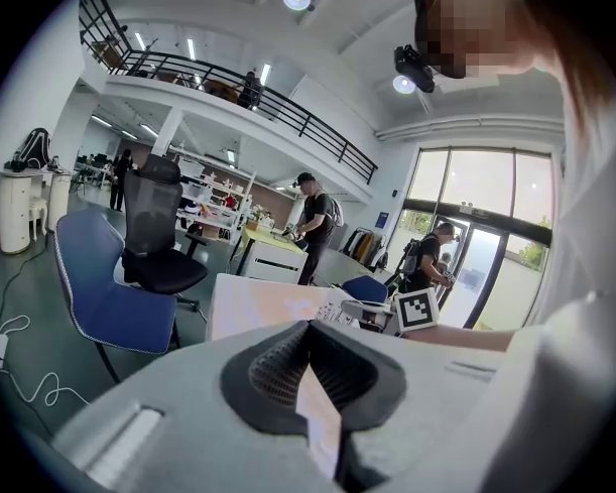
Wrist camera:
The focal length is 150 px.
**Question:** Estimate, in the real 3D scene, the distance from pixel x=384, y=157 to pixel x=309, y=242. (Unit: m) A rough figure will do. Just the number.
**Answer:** 4.4

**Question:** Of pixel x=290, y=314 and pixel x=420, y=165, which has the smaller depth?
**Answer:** pixel x=290, y=314

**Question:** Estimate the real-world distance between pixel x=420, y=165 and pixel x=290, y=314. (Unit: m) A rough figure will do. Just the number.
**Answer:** 5.1

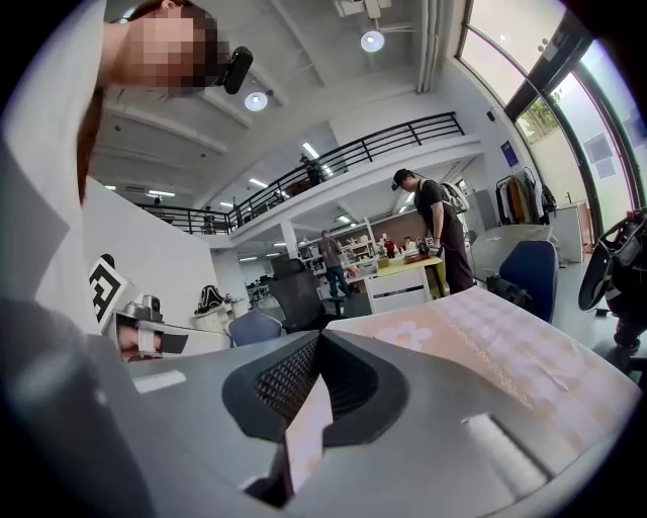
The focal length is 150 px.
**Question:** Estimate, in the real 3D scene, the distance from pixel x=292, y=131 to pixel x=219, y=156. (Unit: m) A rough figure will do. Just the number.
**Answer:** 3.1

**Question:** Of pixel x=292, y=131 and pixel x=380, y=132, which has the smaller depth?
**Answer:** pixel x=380, y=132

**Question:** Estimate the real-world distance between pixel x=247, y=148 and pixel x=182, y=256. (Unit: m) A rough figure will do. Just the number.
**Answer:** 4.4

